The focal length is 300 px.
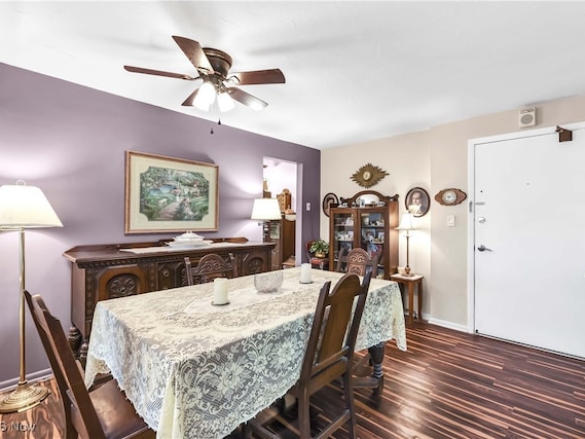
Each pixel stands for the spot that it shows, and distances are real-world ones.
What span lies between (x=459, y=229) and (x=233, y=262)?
2550mm

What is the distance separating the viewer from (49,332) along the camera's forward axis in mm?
1022

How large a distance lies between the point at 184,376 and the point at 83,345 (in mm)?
1725

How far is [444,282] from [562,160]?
1675 mm

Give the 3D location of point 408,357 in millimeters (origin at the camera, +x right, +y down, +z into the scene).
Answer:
(1076, 1268, 2670)

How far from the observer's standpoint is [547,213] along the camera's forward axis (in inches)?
108

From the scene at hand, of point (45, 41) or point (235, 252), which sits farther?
point (235, 252)

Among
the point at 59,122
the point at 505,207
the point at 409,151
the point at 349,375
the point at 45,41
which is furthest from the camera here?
the point at 409,151

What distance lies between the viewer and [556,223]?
8.83ft

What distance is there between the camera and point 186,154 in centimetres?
328

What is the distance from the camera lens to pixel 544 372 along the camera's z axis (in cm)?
236

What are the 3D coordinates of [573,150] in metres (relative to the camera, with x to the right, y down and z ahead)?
(2.60, -0.64, 2.61)

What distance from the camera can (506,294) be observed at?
118 inches

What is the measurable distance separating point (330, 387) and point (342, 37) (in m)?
2.44

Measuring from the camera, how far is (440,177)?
11.3 ft

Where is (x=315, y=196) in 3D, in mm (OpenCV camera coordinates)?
(384, -372, 4838)

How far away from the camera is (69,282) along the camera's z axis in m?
2.57

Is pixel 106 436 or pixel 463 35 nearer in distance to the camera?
pixel 106 436

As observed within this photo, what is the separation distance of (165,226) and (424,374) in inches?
109

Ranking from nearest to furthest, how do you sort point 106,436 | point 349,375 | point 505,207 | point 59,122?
point 106,436, point 349,375, point 59,122, point 505,207

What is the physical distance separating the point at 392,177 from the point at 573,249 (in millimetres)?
2063

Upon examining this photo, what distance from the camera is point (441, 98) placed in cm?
272

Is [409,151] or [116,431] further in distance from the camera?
[409,151]
